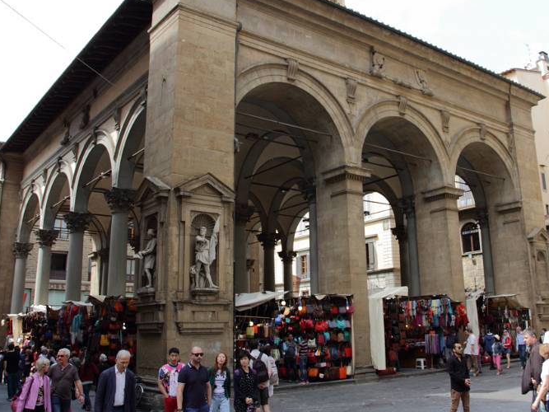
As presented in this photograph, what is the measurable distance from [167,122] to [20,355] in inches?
362

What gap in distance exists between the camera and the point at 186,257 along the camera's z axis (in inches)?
466

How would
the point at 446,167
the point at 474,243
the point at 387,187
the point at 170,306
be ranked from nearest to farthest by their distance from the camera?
the point at 170,306
the point at 446,167
the point at 387,187
the point at 474,243

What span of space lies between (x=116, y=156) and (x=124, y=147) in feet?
1.68

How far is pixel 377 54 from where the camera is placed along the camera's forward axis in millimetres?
16906

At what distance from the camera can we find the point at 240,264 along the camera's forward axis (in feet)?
71.8

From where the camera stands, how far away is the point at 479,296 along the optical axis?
19.1 m

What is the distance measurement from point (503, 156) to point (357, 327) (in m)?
9.56

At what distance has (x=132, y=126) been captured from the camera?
626 inches

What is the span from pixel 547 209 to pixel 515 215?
1024 cm

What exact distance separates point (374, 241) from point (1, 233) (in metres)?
18.3

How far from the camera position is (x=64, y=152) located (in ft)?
70.0

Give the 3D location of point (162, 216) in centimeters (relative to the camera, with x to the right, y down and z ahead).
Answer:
(-222, 19, 1194)

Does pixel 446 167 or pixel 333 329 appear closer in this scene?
pixel 333 329

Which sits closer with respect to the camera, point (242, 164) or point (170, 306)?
point (170, 306)

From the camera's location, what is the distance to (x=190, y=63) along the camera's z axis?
1276cm

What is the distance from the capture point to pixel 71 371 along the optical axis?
334 inches

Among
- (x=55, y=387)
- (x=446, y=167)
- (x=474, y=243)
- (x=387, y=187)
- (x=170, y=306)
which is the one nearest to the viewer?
(x=55, y=387)

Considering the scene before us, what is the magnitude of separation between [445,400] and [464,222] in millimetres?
18571

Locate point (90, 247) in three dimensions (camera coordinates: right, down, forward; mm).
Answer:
(-12090, 2695, 39915)

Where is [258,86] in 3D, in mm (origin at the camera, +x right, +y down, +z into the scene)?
(-376, -2926, 14327)

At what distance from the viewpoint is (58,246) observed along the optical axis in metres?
36.3
